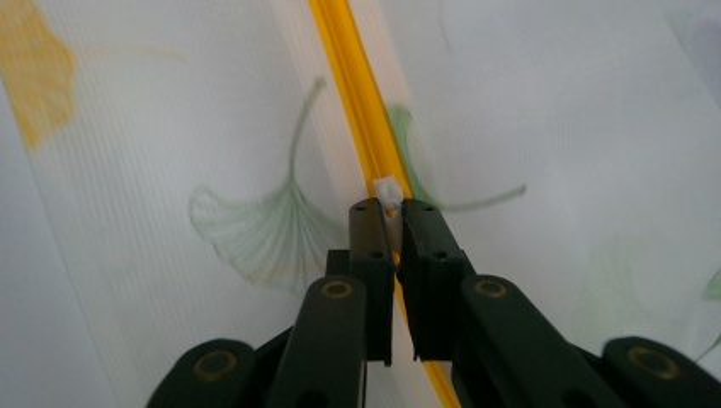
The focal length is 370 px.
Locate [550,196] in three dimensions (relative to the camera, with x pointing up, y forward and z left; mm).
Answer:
(3, 157, -81)

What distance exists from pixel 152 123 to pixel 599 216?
0.594 feet

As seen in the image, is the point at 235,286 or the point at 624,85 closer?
the point at 235,286

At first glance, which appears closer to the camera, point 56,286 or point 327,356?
point 327,356

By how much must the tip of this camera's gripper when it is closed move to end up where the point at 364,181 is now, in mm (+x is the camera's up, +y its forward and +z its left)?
(14, 18, 7)

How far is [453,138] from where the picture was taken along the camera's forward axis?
0.147m

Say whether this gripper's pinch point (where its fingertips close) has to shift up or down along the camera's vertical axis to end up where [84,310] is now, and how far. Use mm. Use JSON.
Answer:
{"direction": "down", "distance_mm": 26}

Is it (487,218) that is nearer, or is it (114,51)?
(114,51)

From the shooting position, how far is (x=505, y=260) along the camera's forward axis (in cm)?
14.9

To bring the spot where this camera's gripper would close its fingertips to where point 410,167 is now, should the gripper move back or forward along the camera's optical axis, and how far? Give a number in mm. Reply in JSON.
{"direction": "forward", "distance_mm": 25}

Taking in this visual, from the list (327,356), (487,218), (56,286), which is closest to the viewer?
(327,356)

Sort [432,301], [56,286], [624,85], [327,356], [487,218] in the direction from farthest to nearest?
[624,85]
[487,218]
[56,286]
[432,301]
[327,356]

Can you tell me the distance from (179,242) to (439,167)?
3.82 inches

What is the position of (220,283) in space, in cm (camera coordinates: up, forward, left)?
(-2.6, 12.2, 4.6)

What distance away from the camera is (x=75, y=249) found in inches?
4.37

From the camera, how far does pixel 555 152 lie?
0.159m

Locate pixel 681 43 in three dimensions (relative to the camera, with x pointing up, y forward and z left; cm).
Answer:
(7.8, 17.9, -15.7)

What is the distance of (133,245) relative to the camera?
116mm

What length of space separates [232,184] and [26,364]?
3.05 inches

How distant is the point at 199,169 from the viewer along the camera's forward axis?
0.122m

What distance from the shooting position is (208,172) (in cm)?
12.2

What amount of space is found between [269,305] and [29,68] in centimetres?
10.3

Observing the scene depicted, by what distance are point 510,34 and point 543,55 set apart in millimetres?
18

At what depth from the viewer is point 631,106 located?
0.170 metres

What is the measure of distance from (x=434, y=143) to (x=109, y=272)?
0.120 meters

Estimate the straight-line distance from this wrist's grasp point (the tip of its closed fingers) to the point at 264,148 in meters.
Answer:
0.051

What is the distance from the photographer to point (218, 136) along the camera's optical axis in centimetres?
12.3
